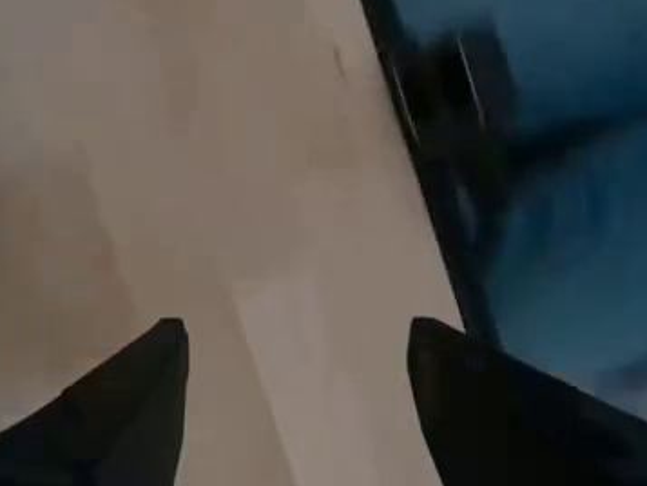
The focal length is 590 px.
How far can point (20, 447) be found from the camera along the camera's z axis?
57 mm

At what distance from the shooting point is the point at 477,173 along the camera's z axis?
314mm

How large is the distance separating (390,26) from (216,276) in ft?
0.514

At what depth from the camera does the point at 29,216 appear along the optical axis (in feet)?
0.730

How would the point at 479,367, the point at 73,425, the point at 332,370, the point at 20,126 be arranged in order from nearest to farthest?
the point at 73,425
the point at 479,367
the point at 20,126
the point at 332,370

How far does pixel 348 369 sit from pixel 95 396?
230 millimetres

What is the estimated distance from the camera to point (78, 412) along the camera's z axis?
2.55 inches

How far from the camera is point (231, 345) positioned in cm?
26.2

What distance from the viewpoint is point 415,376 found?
0.105 m

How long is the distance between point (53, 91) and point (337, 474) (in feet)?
0.713

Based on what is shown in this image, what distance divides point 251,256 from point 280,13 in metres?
0.119

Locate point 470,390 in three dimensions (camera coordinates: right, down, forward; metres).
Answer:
(0.020, 0.021, 0.086)

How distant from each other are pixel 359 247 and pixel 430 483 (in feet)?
0.421

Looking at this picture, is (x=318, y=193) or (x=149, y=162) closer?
(x=149, y=162)

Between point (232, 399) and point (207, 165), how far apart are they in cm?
10.6

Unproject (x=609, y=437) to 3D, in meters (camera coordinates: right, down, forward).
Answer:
(0.031, 0.021, 0.068)

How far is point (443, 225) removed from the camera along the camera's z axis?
0.324 metres

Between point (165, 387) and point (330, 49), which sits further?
point (330, 49)

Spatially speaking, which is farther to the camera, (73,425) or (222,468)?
(222,468)

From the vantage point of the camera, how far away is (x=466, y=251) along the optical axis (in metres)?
0.329

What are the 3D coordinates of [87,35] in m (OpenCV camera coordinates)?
(-0.100, -0.088, 0.238)

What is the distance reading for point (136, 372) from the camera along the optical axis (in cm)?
7.7

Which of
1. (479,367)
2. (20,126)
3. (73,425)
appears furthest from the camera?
(20,126)
